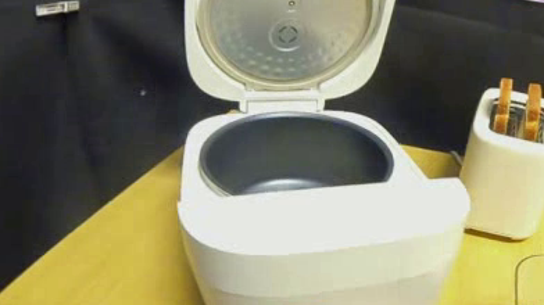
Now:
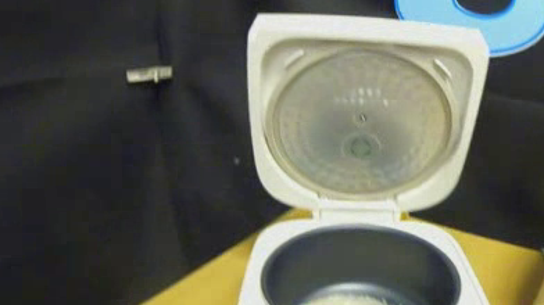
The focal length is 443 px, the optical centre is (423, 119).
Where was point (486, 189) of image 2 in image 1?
[390, 96]
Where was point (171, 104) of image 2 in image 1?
[78, 37]
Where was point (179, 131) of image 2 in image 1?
[86, 63]
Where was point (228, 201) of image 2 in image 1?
[136, 131]
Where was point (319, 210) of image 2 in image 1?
[247, 101]
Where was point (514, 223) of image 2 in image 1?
[420, 131]
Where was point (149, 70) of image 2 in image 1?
[57, 3]
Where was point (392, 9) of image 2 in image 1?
out of view
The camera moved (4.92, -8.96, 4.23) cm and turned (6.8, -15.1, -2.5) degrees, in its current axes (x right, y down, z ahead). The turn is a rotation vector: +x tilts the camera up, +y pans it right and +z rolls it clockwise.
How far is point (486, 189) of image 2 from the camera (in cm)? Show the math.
In image 1: (390, 96)
Lens distortion: too large to triangulate
Estimated depth: about 80.0 cm
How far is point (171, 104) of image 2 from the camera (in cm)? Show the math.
In image 1: (78, 37)
Lens distortion: too large to triangulate
Estimated depth: about 88.7 cm
